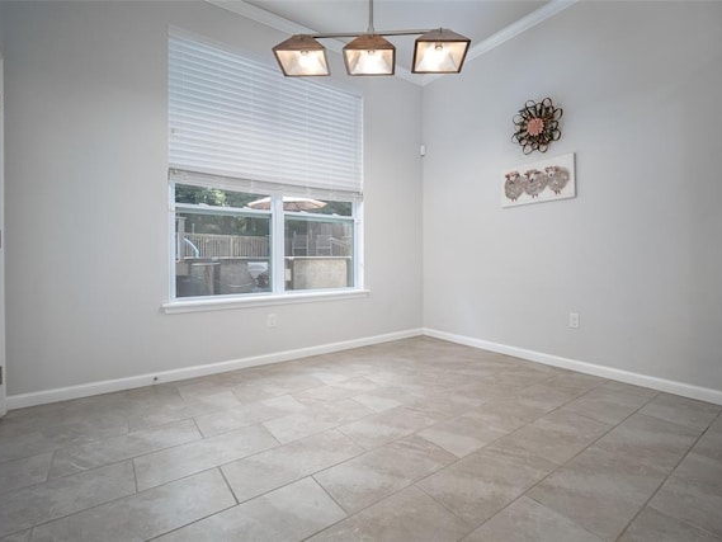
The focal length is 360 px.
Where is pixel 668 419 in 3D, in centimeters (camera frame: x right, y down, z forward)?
(188, 91, 215)

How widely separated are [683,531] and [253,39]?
4.22 meters

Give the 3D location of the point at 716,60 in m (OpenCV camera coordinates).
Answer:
(2.35, -1.39, 2.31)

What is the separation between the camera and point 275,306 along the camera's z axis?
350 cm

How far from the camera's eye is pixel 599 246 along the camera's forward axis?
2918 millimetres

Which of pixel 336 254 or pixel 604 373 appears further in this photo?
pixel 336 254

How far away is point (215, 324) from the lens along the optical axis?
3.16 meters

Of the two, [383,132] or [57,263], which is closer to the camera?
[57,263]

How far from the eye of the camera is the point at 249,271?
3.46m

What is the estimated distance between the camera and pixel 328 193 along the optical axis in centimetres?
382

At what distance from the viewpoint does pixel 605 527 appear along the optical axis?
51.4 inches

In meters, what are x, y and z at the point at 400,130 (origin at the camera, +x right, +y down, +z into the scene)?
(0.48, -1.70, 4.35)

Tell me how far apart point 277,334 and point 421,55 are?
2.61m

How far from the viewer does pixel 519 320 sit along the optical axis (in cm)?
353

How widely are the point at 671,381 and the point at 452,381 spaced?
156 centimetres

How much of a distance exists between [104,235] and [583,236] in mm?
3762

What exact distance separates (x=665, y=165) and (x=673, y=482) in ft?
6.96

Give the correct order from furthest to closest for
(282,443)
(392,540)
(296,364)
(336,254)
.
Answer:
1. (336,254)
2. (296,364)
3. (282,443)
4. (392,540)

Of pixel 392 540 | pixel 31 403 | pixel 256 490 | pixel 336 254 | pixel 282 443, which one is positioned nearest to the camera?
pixel 392 540

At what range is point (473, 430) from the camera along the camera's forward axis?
80.9 inches

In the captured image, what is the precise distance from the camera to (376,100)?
13.6ft

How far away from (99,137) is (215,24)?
137cm
